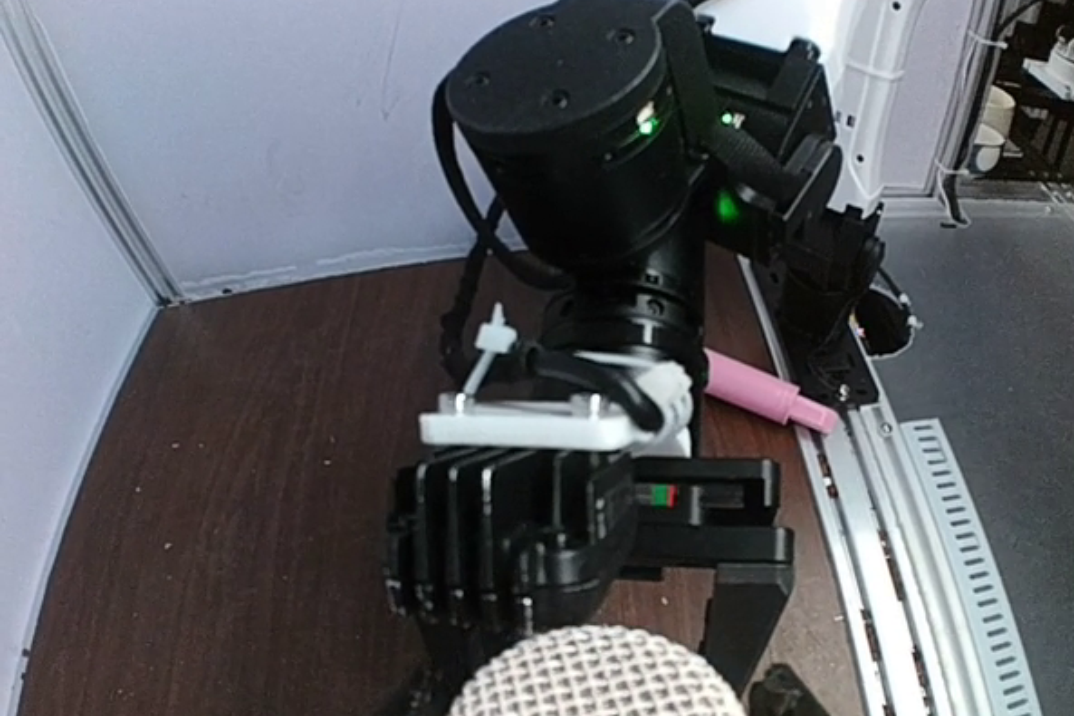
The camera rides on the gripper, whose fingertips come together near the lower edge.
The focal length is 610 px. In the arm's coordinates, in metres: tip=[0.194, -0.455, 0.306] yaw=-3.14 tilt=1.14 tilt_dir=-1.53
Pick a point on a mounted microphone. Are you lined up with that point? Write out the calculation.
Mounted microphone: at (576, 713)
Where the gripper would land if lowered straight down: (601, 698)
Gap right in the image ~ 0.000 m
Gap up in the image ~ -0.007 m
Image right, in the arm's axes = (cos(yaw), sin(yaw)) = (cos(-3.14), sin(-3.14)) = (-1.000, -0.002)
Image up, in the arm's axes = (-sin(yaw), cos(yaw)) = (0.002, -1.000)
Move = gap right * image right + gap up * image up = 0.000 * (-1.000, -0.002) + (-0.007) * (0.002, -1.000) = (0.000, 0.007) m
New position = tip + move = (0.194, -0.455) + (0.000, 0.007) = (0.194, -0.448) m
Distance to move = sqrt(0.000**2 + 0.007**2) = 0.007 m
Lined up (within 0.02 m)? 0.007 < 0.02, so yes
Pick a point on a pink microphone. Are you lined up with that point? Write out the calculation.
Pink microphone: at (738, 383)
Where the gripper would land if lowered straight down: (601, 698)
Gap right in the image ~ 0.083 m
Gap up in the image ~ 0.287 m
Image right, in the arm's axes = (cos(yaw), sin(yaw)) = (cos(-3.14), sin(-3.14)) = (-1.000, -0.002)
Image up, in the arm's axes = (-sin(yaw), cos(yaw)) = (0.002, -1.000)
Move = gap right * image right + gap up * image up = 0.083 * (-1.000, -0.002) + 0.287 * (0.002, -1.000) = (-0.082, -0.287) m
New position = tip + move = (0.194, -0.455) + (-0.082, -0.287) = (0.112, -0.742) m
Distance to move = sqrt((-0.082)**2 + (-0.287)**2) = 0.298 m
Lined up (within 0.02 m)? 0.298 >= 0.02, so no
